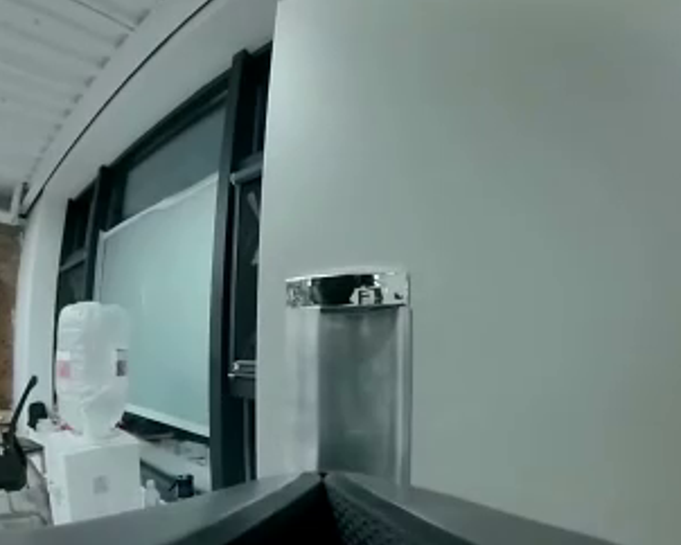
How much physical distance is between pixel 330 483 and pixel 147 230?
7.351 ft

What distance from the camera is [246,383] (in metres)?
1.156

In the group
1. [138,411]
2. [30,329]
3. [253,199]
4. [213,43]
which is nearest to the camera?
[253,199]

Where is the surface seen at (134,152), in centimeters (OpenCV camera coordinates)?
(-155.2, -94.8, 230.9)

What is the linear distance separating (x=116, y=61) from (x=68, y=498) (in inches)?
91.28

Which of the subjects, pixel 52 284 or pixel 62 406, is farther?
pixel 52 284

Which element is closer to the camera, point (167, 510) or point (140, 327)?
point (167, 510)

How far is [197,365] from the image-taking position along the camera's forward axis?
145.5 centimetres

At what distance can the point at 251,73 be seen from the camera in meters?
1.578

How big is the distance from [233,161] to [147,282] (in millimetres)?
973

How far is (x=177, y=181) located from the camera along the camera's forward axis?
75.15 inches

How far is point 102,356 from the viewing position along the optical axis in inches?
40.40

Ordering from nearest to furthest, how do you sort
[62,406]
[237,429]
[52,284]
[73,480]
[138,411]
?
[73,480], [62,406], [237,429], [138,411], [52,284]

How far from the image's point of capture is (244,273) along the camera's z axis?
132.1 cm

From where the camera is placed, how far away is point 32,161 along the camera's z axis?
8.706 ft

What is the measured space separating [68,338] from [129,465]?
499 millimetres

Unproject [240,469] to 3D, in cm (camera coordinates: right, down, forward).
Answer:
(-40.4, 78.9, 119.8)

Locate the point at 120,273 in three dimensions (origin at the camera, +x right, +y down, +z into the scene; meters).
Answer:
(-1.518, -0.018, 2.112)

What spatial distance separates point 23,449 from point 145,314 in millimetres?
1324

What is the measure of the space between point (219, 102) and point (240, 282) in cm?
118.2

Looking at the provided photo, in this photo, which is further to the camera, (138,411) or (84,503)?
(138,411)

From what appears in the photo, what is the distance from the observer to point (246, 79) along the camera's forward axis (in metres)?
1.551

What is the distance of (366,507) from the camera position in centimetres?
8.3
